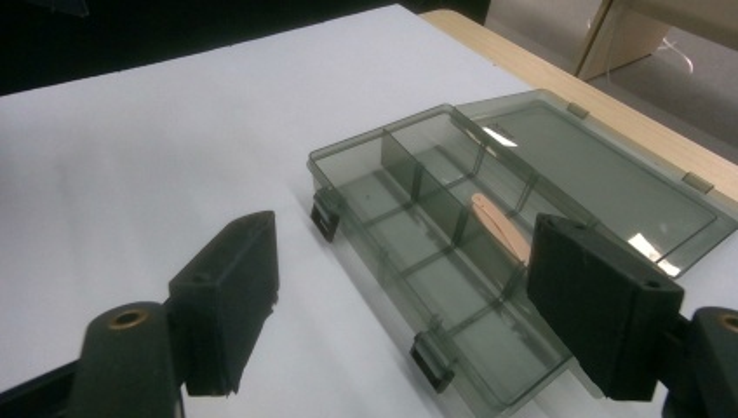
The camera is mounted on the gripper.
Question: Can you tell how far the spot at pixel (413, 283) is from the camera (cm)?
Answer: 24.8 cm

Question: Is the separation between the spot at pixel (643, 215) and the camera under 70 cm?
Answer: yep

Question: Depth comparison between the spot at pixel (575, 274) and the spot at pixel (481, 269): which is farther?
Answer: the spot at pixel (481, 269)

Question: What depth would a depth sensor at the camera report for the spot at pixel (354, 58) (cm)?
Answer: 44.1 cm

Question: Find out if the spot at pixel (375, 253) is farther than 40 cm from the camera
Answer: nope

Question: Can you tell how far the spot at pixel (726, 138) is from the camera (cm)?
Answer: 134.3 cm

